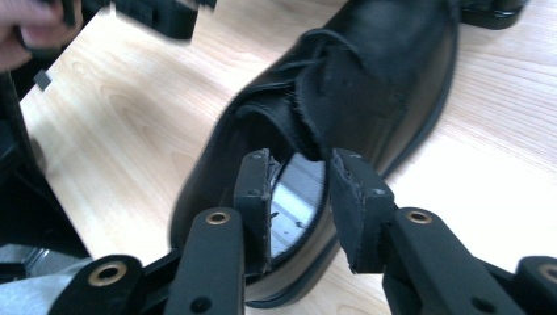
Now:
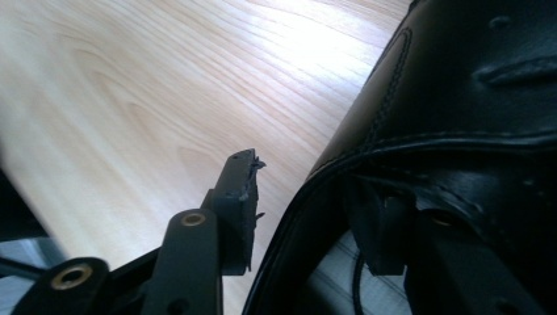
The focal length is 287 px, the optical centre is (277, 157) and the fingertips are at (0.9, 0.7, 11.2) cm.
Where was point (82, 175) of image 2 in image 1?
[101, 176]
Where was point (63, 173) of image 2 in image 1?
[87, 176]
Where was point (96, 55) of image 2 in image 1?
[126, 98]
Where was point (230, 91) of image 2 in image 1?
[210, 116]
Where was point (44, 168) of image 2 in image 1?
[73, 173]
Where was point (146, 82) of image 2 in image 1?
[156, 113]
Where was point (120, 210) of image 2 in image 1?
[124, 198]
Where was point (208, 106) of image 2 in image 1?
[194, 126]
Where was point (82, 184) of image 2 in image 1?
[99, 182]
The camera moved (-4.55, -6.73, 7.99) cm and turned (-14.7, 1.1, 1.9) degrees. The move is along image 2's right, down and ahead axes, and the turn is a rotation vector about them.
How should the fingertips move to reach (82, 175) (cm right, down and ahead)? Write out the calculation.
Same point in image 1: (101, 176)
Lens distortion: small
Corrected for the turn = (101, 176) rotated by (14.7, -1.1, -1.9) degrees = (90, 108)
Disparity in y = 108 - 175 = -67 px
Pixels from centre = 108 - 157 = -49 px
Depth = (focal length × move down - pixels from centre × move ahead) / disparity = (287 × (-6.73) - (-49) × 7.99) / (-67) = (-1931.51 - (-391.51)) / (-67) = -1540 / (-67) = 23.0 cm
Right of the camera ≈ -15.9 cm
Down from the camera ≈ 1.5 cm
Offset = (right, down, depth) - fingertips = (-15.9, 1.5, 23.0) - (0.9, 0.7, 11.2) = (-16.8, 0.8, 11.8) cm
If I closed now, would that point be between the fingertips? no
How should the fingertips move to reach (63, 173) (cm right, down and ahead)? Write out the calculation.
Same point in image 1: (87, 176)
Lens distortion: small
Corrected for the turn = (87, 176) rotated by (14.7, -1.1, -1.9) degrees = (76, 108)
Disparity in y = 108 - 173 = -65 px
Pixels from centre = 108 - 157 = -49 px
Depth = (focal length × move down - pixels from centre × move ahead) / disparity = (287 × (-6.73) - (-49) × 7.99) / (-65) = (-1931.51 - (-391.51)) / (-65) = -1540 / (-65) = 23.7 cm
Right of the camera ≈ -17.9 cm
Down from the camera ≈ 1.4 cm
Offset = (right, down, depth) - fingertips = (-17.9, 1.4, 23.7) - (0.9, 0.7, 11.2) = (-18.8, 0.7, 12.5) cm
If I closed now, would that point be between the fingertips? no
